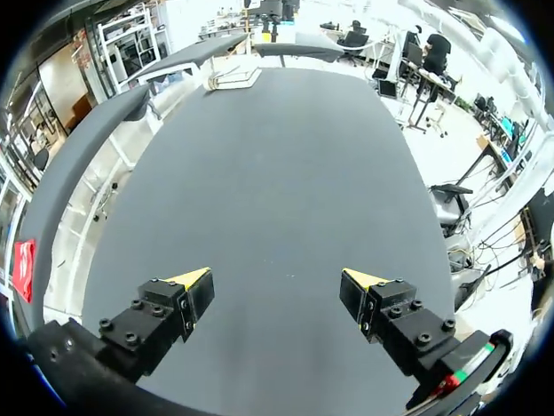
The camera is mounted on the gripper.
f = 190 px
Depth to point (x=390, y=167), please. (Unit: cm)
~35.2 centimeters
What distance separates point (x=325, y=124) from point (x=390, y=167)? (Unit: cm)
~18.7 centimeters
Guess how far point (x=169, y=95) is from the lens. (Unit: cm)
~232.7 centimeters
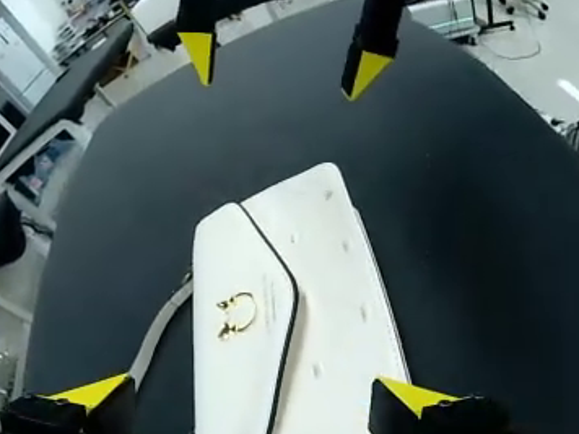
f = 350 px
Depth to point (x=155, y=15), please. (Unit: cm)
~127.7 centimeters
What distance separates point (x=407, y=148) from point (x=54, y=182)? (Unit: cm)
~345.4 centimeters
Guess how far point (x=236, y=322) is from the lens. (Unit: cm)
~20.8 centimeters
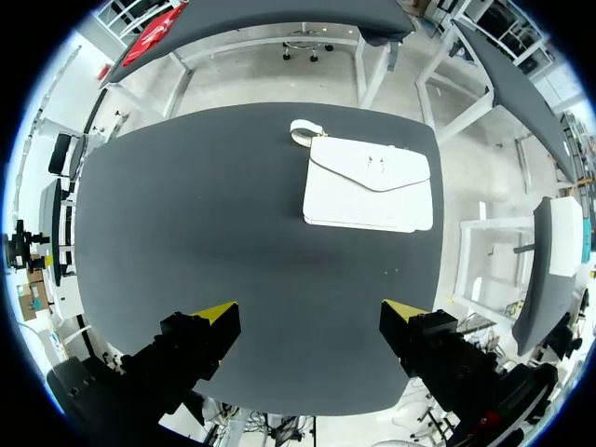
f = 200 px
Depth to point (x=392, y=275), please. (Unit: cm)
~31.9 centimeters
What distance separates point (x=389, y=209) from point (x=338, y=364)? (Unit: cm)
~30.0 centimeters
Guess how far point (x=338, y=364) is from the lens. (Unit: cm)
~31.6 centimeters
